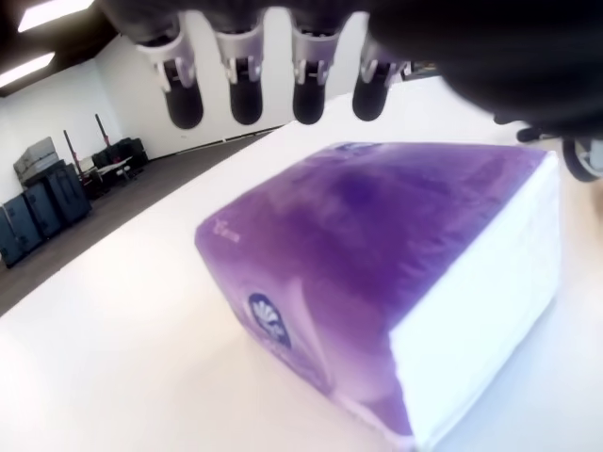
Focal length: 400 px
**Question:** If you measured from the camera, would the spot at column 522, row 199 or the spot at column 295, row 375 be closer?
**Answer:** The spot at column 522, row 199

**Question:** How far does the spot at column 261, row 355 lie from the point of view of this shot, in centimeters?
**Answer:** 19.6 centimetres

**Question:** Depth to the spot at column 514, row 338, please. Report lengths in centimeters.
**Answer:** 13.3 centimetres

**Question:** Could you tell me how far apart the spot at column 261, row 355 and the spot at column 295, row 375 really are, in centimeters?
**Answer:** 2.8 centimetres

